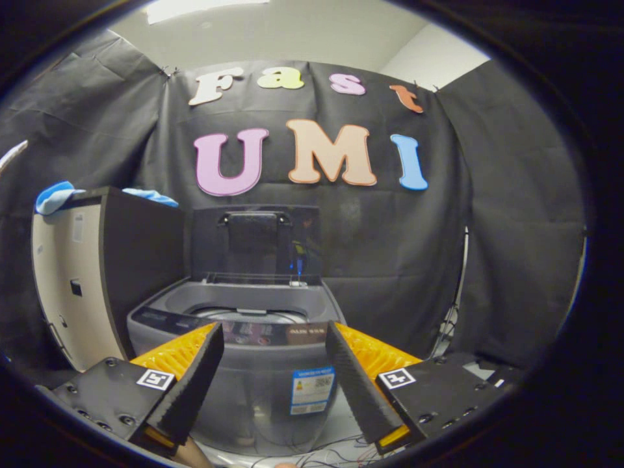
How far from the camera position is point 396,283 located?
0.81 meters

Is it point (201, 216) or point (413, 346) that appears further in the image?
point (413, 346)

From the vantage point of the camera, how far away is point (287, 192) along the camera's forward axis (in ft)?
2.50

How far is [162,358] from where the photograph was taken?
2.81 inches

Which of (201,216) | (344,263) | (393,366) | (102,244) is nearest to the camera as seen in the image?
(393,366)

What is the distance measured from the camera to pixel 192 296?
19.40 inches

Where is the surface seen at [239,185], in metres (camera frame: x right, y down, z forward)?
(-0.261, -0.208, 0.733)

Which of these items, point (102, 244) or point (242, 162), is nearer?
point (102, 244)

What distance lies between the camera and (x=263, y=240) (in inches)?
24.22

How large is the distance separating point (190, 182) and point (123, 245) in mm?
515

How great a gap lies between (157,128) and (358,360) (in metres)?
1.24

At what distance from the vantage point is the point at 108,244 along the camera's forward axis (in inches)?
9.77

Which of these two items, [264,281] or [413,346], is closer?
[264,281]

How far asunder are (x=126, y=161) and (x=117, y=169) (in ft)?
0.23

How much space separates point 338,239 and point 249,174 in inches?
16.84

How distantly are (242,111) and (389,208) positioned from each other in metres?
0.78

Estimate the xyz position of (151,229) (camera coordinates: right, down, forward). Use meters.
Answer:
(-0.381, -0.018, 0.407)

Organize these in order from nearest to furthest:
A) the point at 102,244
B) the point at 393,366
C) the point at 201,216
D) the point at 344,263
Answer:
1. the point at 393,366
2. the point at 102,244
3. the point at 201,216
4. the point at 344,263

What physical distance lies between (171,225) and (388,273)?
2.610 feet

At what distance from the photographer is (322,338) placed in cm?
29.2

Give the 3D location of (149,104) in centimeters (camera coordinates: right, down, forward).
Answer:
(-83.4, -84.9, 68.4)

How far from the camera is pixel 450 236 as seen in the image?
0.86 metres

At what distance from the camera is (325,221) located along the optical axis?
2.556ft
